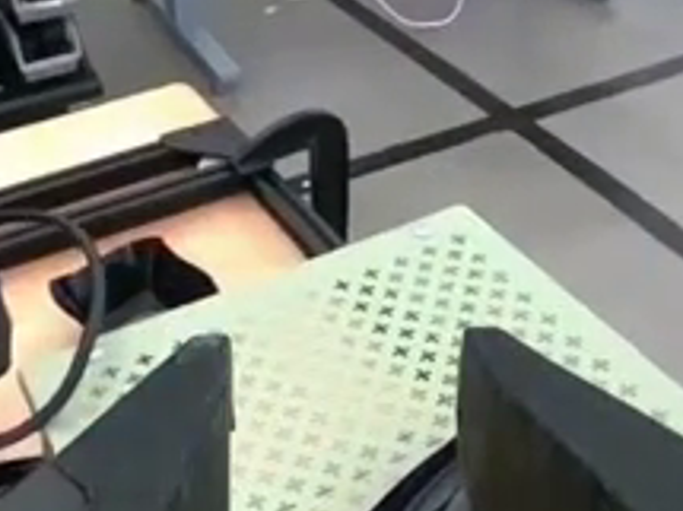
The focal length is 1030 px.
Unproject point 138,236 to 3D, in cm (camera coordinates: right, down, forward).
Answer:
(-14.9, -1.4, 73.9)

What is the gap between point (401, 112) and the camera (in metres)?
2.512

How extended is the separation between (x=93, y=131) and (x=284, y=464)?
1.709 ft

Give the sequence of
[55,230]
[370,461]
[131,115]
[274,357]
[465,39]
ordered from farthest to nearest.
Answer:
[465,39] → [131,115] → [55,230] → [274,357] → [370,461]

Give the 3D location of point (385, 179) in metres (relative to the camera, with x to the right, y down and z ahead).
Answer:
(0.091, -0.170, 2.292)

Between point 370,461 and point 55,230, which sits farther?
point 55,230

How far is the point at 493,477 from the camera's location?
0.314ft

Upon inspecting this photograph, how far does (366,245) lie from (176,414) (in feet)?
1.335

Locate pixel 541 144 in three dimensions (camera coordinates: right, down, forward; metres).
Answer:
(0.447, -0.256, 2.391)

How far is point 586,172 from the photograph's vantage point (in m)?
2.298

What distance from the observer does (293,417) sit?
0.410 m

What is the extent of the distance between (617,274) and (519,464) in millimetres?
2005

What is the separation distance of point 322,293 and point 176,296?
22.7 centimetres

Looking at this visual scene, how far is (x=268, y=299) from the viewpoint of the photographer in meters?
0.462

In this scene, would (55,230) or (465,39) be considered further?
(465,39)

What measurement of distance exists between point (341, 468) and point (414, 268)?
11.9 cm

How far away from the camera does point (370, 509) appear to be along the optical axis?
35.3 cm

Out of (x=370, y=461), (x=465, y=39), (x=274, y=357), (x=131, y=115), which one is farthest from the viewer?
(x=465, y=39)

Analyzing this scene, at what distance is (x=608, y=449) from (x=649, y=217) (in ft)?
7.136

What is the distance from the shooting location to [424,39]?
2811mm

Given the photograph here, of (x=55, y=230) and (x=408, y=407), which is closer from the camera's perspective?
(x=408, y=407)

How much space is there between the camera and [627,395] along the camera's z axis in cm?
42.0

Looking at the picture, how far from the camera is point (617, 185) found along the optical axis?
226.2cm
